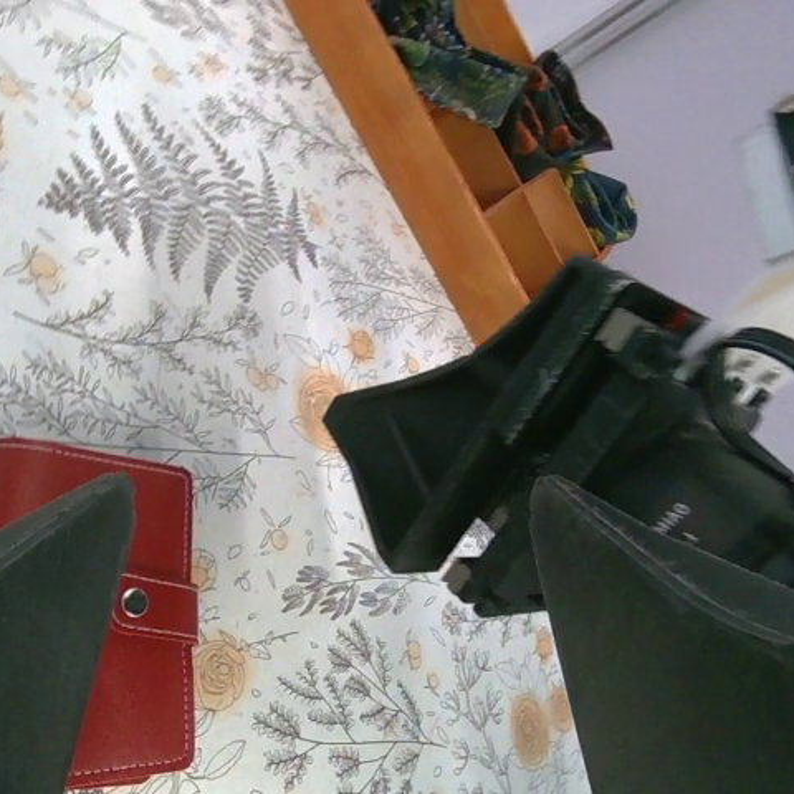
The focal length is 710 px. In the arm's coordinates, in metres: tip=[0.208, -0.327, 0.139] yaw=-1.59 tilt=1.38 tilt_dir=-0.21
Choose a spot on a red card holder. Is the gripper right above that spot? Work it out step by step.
Red card holder: pixel (138, 723)
Spot straight below the gripper: (48, 582)
Offset right in the picture ~ 0.027 m
Offset up in the picture ~ -0.043 m
Picture right, in the arm's axes = (cos(yaw), sin(yaw)) = (cos(-1.59), sin(-1.59)) = (-0.019, -1.000)
Picture up, in the arm's axes = (-sin(yaw), cos(yaw)) = (1.000, -0.019)
Move = offset right * picture right + offset up * picture up = 0.027 * (-0.019, -1.000) + (-0.043) * (1.000, -0.019) = (-0.044, -0.026) m
New position = tip + move = (0.208, -0.327) + (-0.044, -0.026) = (0.164, -0.353) m
Distance to move = sqrt((-0.044)**2 + (-0.026)**2) = 0.051 m
Lined up (within 0.02 m)? 0.051 >= 0.02, so no
